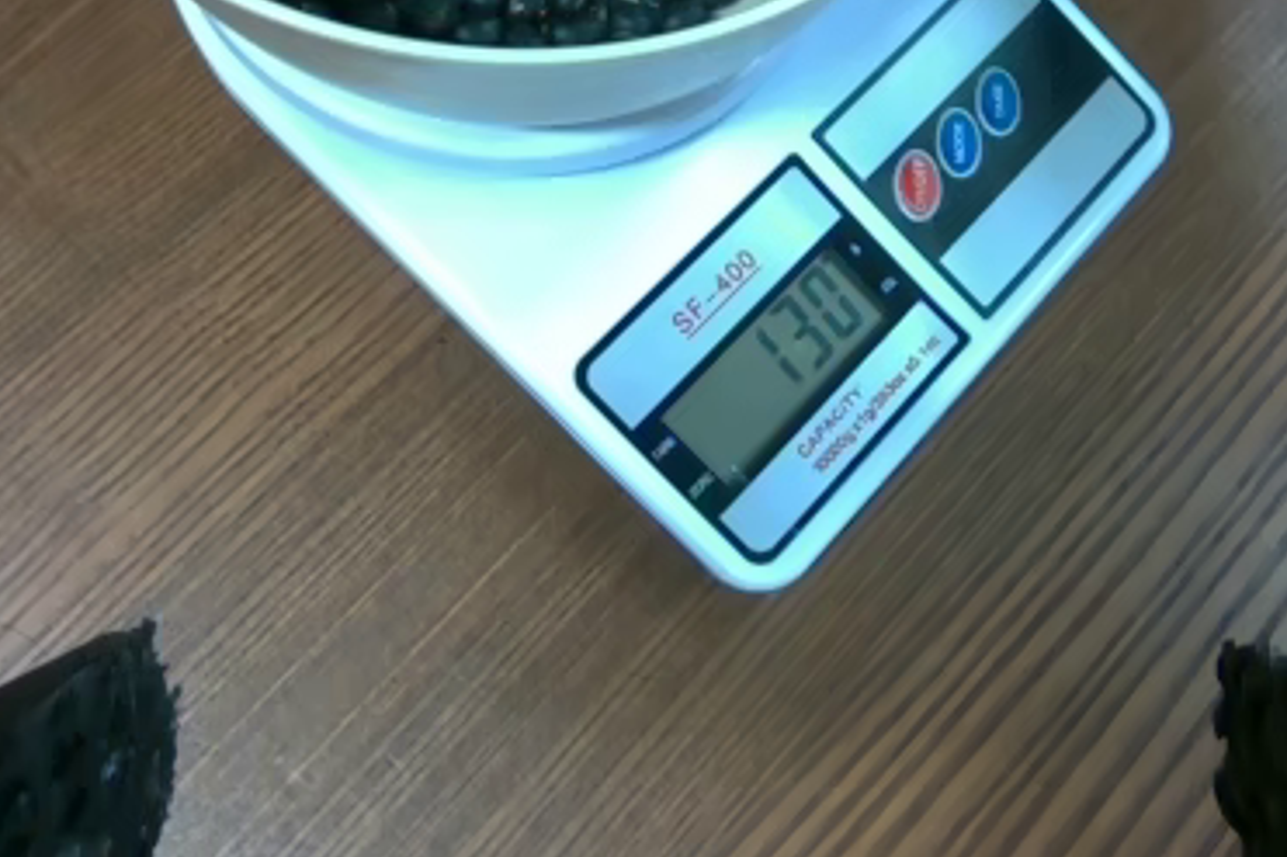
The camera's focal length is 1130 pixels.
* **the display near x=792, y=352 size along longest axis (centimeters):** 5
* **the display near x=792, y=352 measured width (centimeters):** 2
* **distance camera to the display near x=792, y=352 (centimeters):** 24
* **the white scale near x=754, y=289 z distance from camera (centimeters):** 24
